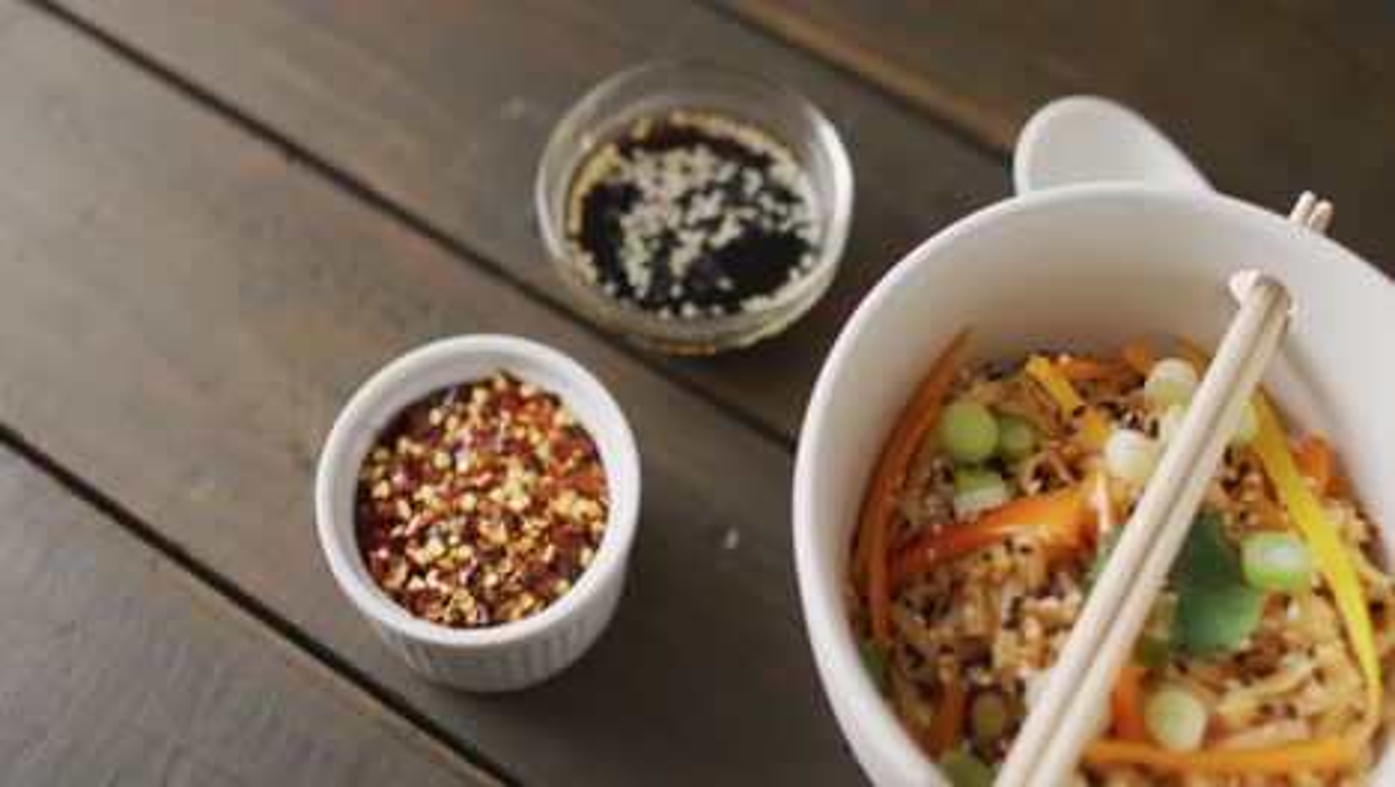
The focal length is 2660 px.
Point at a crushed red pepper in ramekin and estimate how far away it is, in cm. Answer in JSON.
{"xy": [481, 505], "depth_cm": 57.6}
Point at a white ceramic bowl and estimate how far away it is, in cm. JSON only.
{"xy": [508, 639], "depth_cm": 54.8}
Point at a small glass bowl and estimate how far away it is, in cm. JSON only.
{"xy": [713, 99], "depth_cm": 64.1}
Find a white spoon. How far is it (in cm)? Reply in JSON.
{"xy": [1098, 147], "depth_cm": 59.8}
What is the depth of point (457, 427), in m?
0.583
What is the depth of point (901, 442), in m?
0.537
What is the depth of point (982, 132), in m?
0.635
